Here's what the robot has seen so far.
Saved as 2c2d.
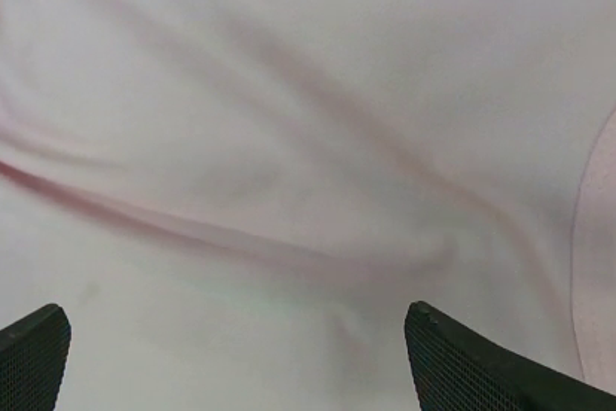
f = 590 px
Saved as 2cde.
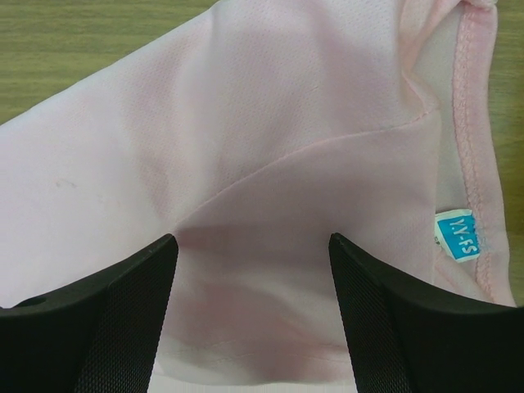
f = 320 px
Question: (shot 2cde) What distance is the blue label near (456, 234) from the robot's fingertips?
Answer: about 90 millimeters

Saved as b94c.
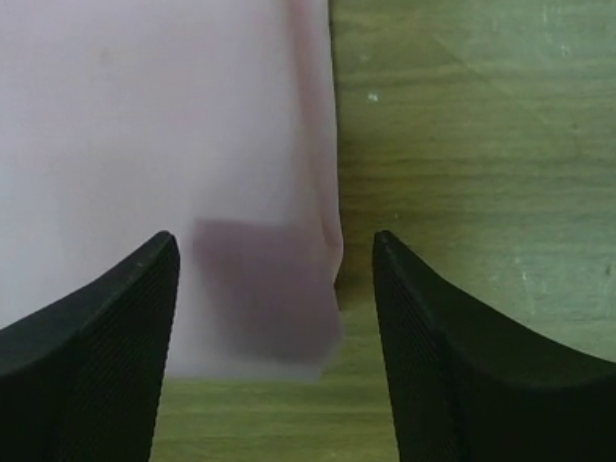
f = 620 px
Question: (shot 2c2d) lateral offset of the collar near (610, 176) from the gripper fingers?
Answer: right: 116 millimeters

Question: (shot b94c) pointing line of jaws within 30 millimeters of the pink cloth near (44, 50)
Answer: no

